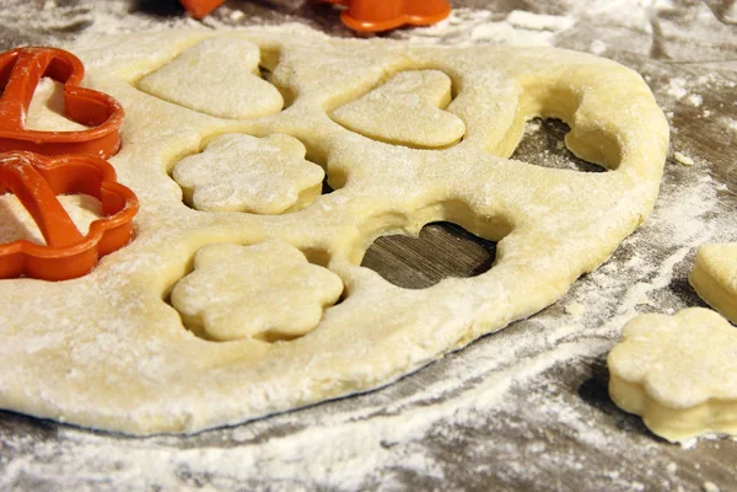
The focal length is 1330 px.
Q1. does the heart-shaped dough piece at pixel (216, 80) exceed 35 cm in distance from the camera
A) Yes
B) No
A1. A)

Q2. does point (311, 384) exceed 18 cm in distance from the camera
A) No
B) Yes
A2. B)

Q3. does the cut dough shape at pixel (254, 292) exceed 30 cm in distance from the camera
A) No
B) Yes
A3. B)

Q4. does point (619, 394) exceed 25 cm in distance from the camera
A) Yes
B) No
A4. A)

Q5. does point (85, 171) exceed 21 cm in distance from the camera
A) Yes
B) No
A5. A)

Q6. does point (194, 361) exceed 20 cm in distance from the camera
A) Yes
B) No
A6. A)

